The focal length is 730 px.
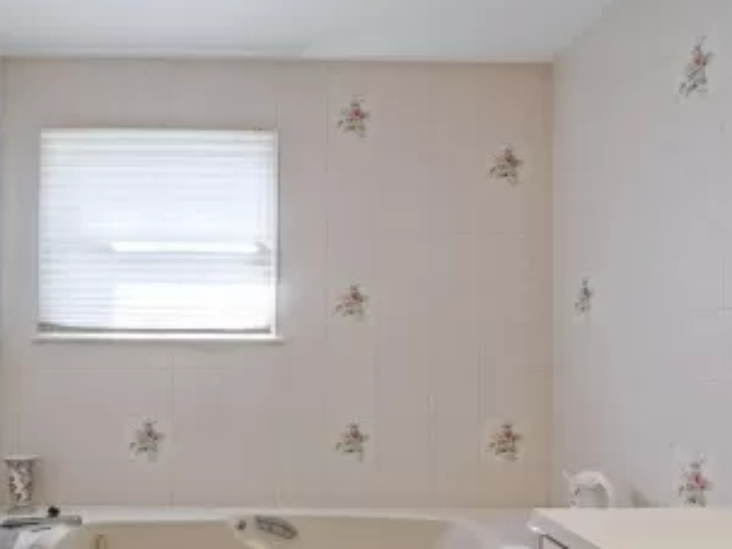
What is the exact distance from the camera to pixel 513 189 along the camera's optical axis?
2.80 meters

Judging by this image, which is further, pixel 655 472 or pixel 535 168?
pixel 535 168

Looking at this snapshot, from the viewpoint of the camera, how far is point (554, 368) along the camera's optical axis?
271 cm

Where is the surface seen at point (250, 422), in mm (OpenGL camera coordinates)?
(-429, -539, -2558)

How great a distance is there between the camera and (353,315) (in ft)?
8.72

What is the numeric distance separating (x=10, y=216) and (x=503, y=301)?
5.95 feet

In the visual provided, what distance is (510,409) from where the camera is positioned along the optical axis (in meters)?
2.69

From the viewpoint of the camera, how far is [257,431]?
256 centimetres

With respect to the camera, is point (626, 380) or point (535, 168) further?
point (535, 168)

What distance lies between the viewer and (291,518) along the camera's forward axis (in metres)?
2.38

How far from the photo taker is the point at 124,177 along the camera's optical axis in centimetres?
261

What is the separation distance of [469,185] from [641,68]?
0.72m

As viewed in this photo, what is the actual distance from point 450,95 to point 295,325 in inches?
39.7

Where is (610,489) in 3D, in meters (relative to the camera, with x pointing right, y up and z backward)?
(0.67, -0.61, -2.08)

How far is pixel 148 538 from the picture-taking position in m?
2.24

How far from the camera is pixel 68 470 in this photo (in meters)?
2.45

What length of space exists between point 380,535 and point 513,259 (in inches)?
43.2

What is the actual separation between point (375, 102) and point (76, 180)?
1.12m

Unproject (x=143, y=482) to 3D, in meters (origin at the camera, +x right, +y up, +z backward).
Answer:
(-0.80, -0.75, -2.47)

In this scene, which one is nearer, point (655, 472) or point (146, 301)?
point (655, 472)

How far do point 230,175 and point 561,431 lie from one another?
1492 millimetres
